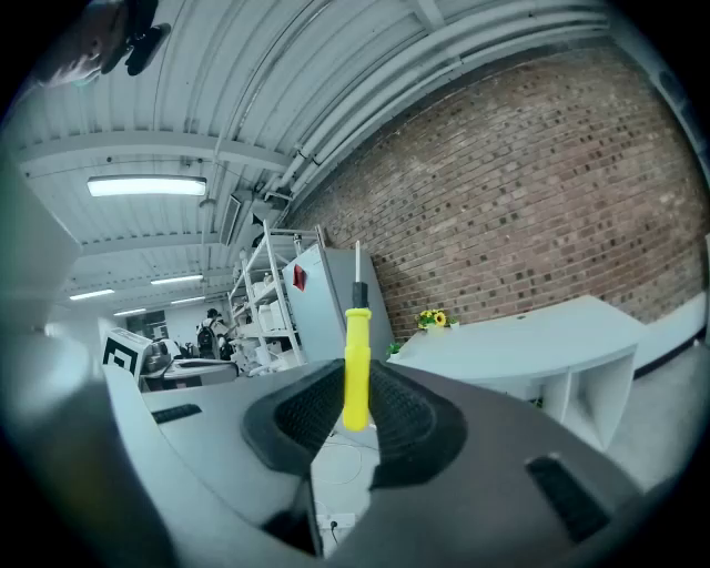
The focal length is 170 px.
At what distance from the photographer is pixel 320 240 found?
5.670ft

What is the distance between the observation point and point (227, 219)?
192.0cm

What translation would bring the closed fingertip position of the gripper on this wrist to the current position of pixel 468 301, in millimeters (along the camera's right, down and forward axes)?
(738, 75, 870)

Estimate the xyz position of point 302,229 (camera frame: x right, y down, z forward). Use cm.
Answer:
(-70.1, -67.4, 203.6)

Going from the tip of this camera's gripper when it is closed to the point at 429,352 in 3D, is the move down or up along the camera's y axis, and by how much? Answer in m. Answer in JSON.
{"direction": "down", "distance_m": 0.329}

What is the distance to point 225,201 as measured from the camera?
6.163ft

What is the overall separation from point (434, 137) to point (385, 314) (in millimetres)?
1396

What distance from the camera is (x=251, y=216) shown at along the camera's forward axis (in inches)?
73.12

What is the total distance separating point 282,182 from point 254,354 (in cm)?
249.8

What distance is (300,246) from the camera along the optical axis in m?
1.225

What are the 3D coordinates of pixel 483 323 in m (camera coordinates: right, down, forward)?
(0.793, 0.263, 0.894)

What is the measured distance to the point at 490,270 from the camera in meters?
0.866

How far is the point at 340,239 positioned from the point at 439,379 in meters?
1.645

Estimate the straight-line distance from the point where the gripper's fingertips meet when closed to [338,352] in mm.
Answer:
920

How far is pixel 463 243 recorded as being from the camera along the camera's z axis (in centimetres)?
95.6

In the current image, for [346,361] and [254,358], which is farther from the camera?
[254,358]

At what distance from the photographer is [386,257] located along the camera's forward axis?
1.332 m

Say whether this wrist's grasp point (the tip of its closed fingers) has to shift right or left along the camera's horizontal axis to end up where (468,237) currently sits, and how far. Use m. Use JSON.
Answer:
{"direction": "right", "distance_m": 0.712}

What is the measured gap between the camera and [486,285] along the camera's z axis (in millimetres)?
894

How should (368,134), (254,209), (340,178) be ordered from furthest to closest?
1. (254,209)
2. (340,178)
3. (368,134)

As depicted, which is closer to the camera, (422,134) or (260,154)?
(422,134)

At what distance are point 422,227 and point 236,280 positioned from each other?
3.155 meters

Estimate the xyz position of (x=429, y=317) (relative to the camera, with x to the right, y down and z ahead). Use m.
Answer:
(0.487, 0.243, 1.057)

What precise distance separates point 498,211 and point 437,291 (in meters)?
0.650

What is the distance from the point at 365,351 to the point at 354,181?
5.416 ft

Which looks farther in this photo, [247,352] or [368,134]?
[247,352]

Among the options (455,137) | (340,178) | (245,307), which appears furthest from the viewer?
(245,307)
